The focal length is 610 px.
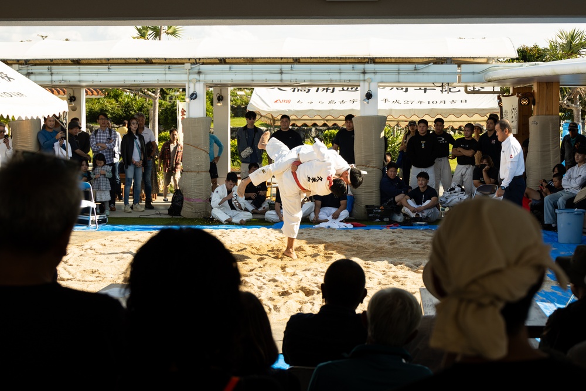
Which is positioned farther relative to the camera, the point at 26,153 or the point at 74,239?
the point at 74,239

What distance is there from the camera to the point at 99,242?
893 cm

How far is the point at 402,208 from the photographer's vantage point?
1129cm

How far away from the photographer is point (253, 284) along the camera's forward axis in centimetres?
634

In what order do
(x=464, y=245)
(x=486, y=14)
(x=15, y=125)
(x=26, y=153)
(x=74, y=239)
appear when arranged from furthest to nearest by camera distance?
(x=15, y=125), (x=74, y=239), (x=486, y=14), (x=26, y=153), (x=464, y=245)

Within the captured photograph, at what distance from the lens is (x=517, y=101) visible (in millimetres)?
13859

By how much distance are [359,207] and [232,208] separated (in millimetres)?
2466

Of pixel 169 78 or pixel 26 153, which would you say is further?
pixel 169 78

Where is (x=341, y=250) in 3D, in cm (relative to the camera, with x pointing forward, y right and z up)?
(846, 68, -76)

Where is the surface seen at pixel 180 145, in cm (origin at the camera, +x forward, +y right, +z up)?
(1480, -272, 122)

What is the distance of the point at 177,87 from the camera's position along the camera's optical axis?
45.0 feet

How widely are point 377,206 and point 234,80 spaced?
3977 mm

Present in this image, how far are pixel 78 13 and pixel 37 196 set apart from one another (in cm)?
387

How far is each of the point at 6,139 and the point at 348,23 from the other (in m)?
8.63

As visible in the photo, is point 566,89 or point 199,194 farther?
point 566,89

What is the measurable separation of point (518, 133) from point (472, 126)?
196 centimetres

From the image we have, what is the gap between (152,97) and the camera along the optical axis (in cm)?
2397

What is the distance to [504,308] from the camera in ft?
4.17

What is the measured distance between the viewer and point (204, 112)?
12539mm

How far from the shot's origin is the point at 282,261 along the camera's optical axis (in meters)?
7.66

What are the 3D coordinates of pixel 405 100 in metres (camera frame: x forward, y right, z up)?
(18.42, 3.39, 2.87)

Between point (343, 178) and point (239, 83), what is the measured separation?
243 inches

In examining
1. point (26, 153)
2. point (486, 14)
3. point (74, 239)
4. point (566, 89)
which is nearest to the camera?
point (26, 153)
